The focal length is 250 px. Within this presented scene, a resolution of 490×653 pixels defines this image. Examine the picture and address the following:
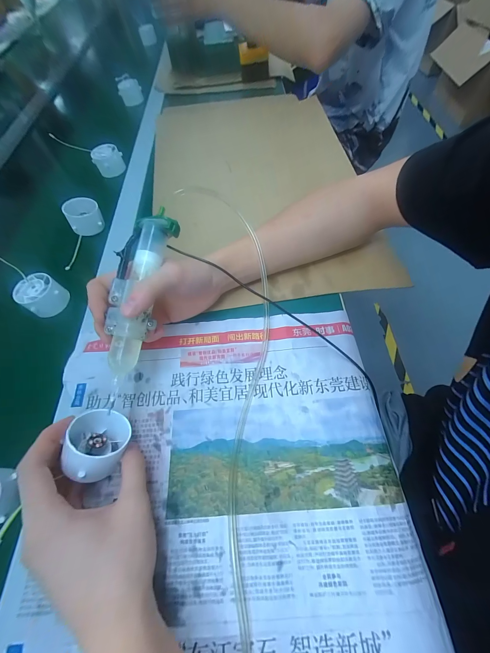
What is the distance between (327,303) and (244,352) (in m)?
0.124

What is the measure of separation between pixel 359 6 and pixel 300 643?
87.5 cm

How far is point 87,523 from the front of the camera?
17.6 cm

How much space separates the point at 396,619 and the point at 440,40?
109.81 inches

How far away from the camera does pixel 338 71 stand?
657mm

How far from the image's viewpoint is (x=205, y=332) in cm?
31.7

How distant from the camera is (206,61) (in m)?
0.689

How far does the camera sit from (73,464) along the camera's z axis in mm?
214

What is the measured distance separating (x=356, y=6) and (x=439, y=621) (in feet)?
2.772

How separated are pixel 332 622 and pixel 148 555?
0.147 meters

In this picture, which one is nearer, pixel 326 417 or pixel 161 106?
pixel 326 417

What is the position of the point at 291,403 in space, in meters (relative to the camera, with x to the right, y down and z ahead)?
(0.049, 0.081, 0.269)

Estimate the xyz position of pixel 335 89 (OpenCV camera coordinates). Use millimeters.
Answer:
(253, -665, 714)

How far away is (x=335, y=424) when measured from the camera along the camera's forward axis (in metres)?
0.255

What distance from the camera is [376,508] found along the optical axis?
0.221 metres

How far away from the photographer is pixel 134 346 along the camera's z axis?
9.28 inches

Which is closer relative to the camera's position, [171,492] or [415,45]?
[171,492]

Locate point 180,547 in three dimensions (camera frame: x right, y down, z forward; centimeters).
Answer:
(-5.4, 18.7, 21.6)

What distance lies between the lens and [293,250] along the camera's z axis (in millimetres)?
324

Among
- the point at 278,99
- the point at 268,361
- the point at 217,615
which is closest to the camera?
the point at 217,615

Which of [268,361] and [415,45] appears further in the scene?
[415,45]

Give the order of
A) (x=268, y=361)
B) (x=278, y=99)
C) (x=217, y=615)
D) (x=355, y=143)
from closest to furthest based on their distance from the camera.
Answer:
(x=217, y=615) → (x=268, y=361) → (x=278, y=99) → (x=355, y=143)

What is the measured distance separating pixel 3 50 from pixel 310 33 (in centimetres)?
170.8
